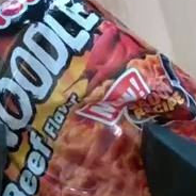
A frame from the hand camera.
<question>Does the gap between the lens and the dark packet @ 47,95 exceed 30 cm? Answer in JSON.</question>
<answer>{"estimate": false}</answer>
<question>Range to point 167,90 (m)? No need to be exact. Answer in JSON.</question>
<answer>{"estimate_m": 0.12}</answer>
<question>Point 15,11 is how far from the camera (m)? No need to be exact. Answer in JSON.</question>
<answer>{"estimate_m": 0.12}</answer>
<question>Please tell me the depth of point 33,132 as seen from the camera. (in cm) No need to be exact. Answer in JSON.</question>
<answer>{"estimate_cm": 11}</answer>
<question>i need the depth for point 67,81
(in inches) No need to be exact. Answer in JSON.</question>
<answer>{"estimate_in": 4}</answer>
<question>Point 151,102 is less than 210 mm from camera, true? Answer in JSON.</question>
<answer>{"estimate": true}</answer>
